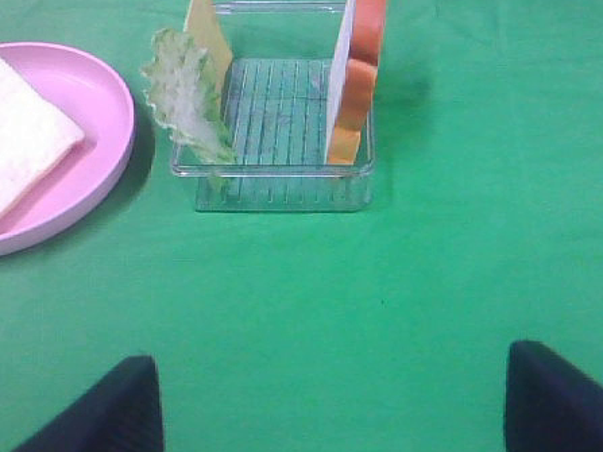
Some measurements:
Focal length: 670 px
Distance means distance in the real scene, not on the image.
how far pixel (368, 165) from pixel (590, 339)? 16.8 centimeters.
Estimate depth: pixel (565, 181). 47.1 centimeters.
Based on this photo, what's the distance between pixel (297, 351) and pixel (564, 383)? 30.3 centimeters.
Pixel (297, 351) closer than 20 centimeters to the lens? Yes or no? No.
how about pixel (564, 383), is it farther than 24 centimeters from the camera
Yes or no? No.
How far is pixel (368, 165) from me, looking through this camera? 43.2 centimeters.
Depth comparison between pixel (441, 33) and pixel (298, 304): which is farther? Pixel (441, 33).
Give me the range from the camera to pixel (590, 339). 39.1 centimeters.
